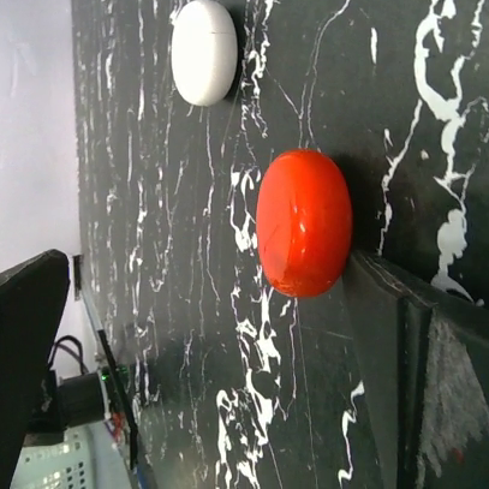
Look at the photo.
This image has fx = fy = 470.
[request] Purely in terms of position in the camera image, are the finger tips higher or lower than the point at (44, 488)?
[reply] higher
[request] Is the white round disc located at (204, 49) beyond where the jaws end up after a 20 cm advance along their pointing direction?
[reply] no
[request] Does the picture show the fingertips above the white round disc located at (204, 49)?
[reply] no
